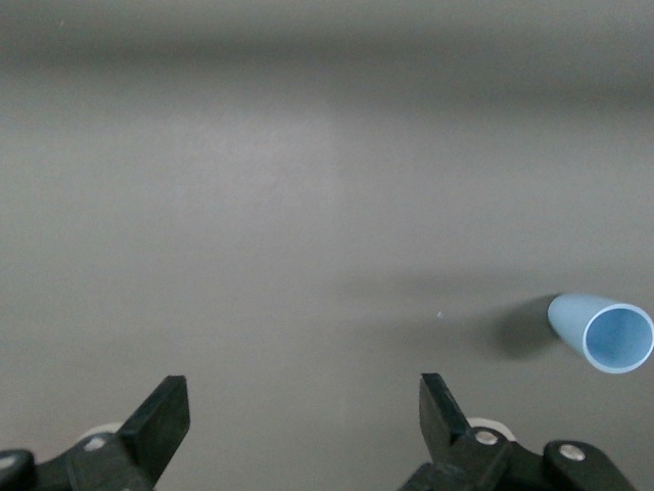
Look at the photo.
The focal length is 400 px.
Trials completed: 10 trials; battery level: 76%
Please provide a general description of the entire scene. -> A plain grey surface fills most of the view, and a light-blue cup stands towards the right-hand side. Two black gripper fingers extend into the image from the bottom edge. The rest of the surface is largely bare.
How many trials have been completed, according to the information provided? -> 10 trials
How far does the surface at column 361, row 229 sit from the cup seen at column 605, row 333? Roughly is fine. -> 339mm.
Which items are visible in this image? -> A light-blue cup, a plain grey surface and the two black fingers of a gripper are visible.
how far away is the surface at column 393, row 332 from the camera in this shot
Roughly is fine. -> 551mm.
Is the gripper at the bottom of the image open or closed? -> The gripper is open, with its two fingers apart.
